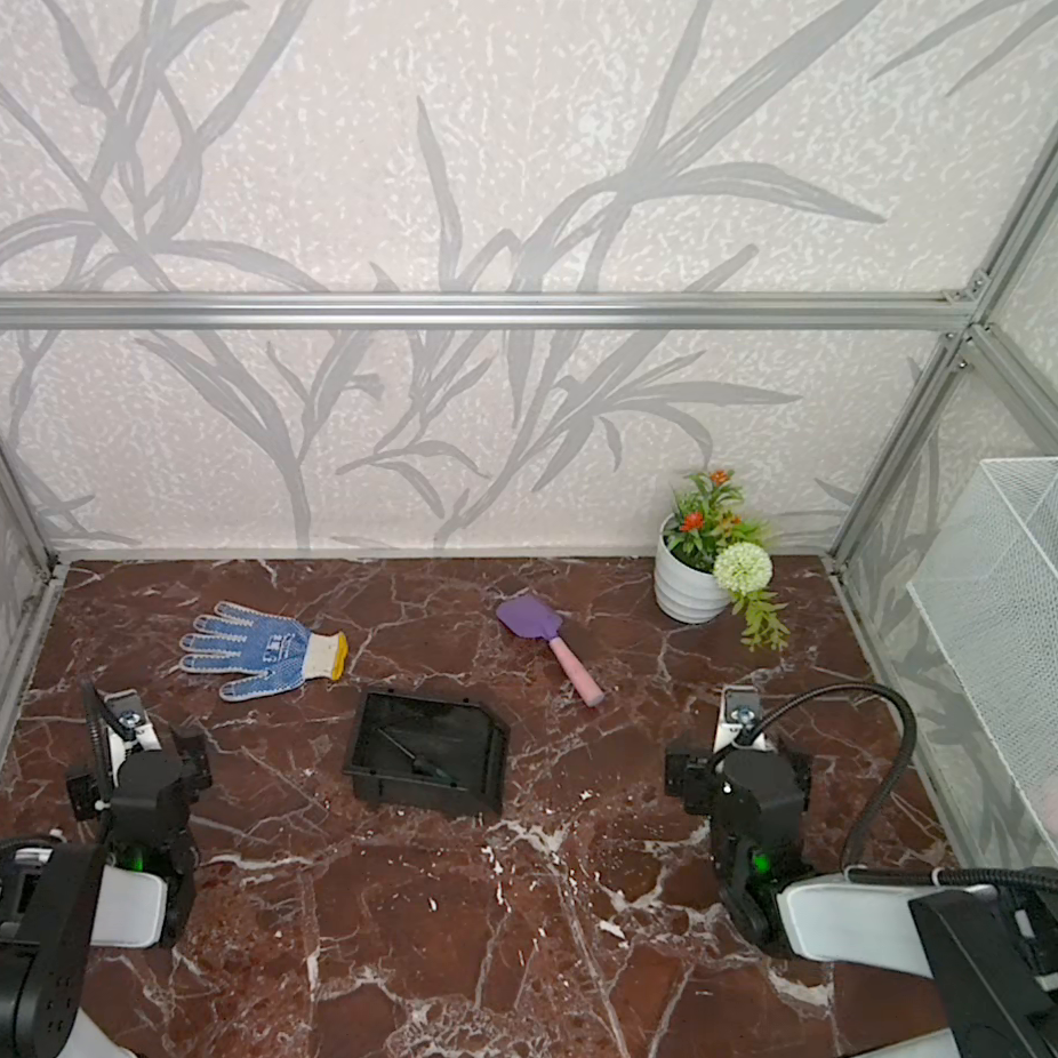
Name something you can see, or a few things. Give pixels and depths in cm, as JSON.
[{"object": "potted artificial flower plant", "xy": [716, 559], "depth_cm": 103.7}, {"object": "blue white work glove", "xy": [269, 655], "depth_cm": 111.7}, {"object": "purple pink toy spatula", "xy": [523, 612], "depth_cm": 116.9}]
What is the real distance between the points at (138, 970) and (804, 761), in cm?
70.6
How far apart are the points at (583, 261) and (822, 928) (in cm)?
72.3
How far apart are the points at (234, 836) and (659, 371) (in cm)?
76.7
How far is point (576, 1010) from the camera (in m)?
0.838
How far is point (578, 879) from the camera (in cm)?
92.4
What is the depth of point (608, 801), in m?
0.989
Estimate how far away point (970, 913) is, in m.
0.486
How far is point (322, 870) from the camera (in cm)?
93.4
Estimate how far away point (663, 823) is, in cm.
96.7
